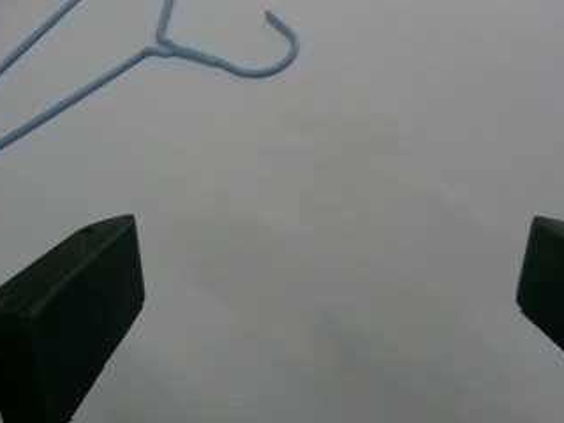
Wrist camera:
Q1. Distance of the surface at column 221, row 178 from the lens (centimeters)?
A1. 20.9 centimetres

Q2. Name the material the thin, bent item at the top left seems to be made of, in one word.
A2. Wire

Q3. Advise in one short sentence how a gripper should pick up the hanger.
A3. Pinch it across the twisted neck just below the hook and lift it gently so it doesn't bend.

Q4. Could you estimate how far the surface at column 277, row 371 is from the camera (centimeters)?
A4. 16.0 centimetres

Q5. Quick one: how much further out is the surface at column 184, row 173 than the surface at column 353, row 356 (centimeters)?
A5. 5.6 centimetres

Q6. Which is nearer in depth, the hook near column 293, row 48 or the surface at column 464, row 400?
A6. the surface at column 464, row 400

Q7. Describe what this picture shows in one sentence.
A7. A blue clothes hanger lies partly in view at the top left of a plain pale surface, with two dark gripper fingers at the left and right edges.

